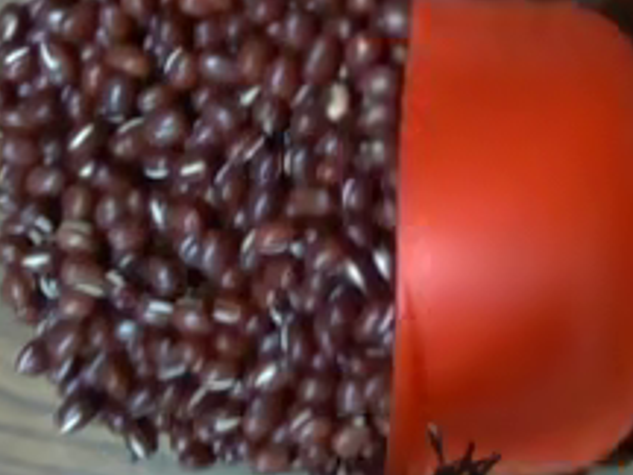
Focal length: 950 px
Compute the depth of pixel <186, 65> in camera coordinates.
~16cm
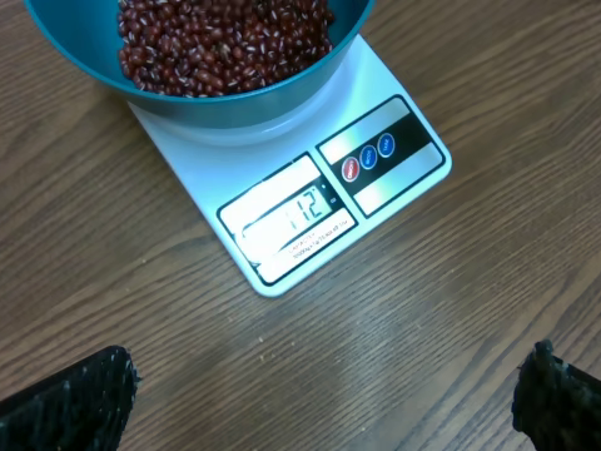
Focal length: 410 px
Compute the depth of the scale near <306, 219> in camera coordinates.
~25cm
